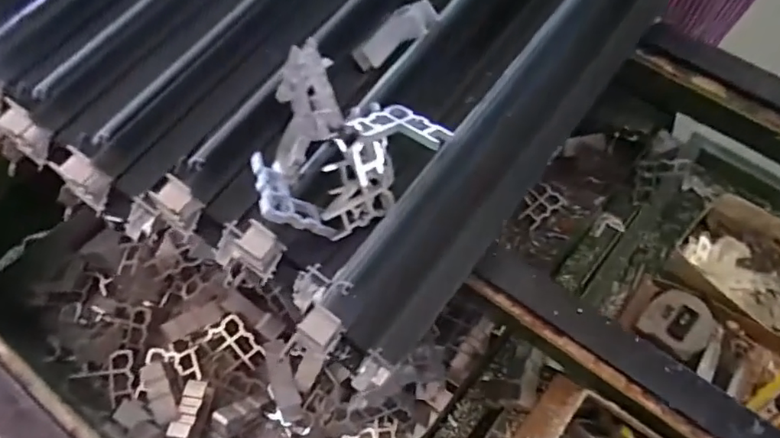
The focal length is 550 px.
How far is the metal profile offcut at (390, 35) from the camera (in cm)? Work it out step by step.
Opposite edges: (354, 60), (434, 8)
True size ≈ 8.9 cm
Size in the image = sqrt((434 - 354)^2 + (60 - 8)^2) = 95 px
Depth = focal length * true size / size in the image = 550 * 8.9 / 95 = 51.5 cm
